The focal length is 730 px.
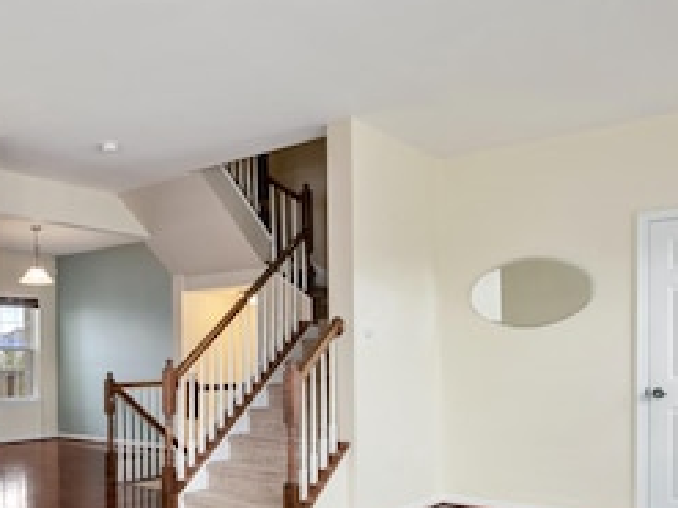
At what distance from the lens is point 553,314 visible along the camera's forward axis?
6.14 meters

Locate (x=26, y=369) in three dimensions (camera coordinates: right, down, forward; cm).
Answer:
(-463, 166, 1001)

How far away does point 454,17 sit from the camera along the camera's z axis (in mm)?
3962

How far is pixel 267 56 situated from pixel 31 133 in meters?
1.98

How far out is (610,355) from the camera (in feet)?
19.3

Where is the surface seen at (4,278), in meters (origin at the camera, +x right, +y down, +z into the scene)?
(-4.79, 0.29, 9.75)

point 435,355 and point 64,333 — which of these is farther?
point 64,333

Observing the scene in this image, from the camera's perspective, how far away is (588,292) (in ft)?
19.8

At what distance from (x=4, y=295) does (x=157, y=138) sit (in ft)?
18.3

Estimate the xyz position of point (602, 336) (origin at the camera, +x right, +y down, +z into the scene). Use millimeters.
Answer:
(1793, 649, 5944)

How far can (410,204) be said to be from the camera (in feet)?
20.2

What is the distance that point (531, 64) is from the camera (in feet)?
15.4

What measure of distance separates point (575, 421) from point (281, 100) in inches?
127

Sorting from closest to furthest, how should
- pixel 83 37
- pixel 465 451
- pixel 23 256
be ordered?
pixel 83 37 < pixel 465 451 < pixel 23 256

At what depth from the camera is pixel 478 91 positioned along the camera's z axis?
506cm

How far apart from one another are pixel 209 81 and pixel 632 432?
12.5ft

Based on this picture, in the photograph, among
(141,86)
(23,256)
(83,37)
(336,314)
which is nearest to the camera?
(83,37)

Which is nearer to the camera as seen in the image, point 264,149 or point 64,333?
point 264,149

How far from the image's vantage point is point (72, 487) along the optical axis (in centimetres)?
647

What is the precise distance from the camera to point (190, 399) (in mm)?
5811

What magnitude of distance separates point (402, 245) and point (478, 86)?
140 cm

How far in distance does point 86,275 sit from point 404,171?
5.99 m
